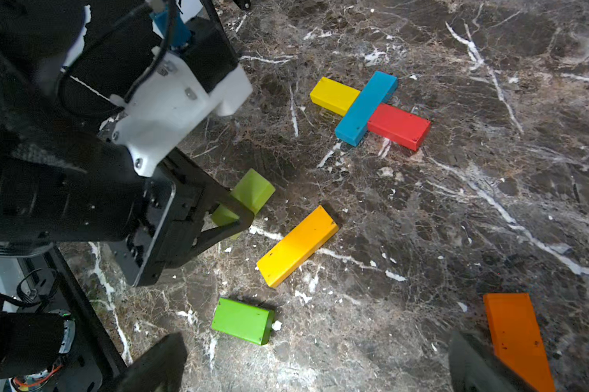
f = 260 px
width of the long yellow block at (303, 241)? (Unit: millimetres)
31 mm

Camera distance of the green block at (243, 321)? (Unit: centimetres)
Estimated at 25.9 cm.

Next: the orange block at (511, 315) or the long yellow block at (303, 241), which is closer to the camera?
The orange block is in front.

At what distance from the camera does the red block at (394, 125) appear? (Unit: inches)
Roughly 11.3 in from the viewpoint.

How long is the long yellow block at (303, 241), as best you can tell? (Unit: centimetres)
Around 9.0 cm long.

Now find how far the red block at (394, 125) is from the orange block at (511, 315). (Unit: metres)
I'd say 0.191 m.

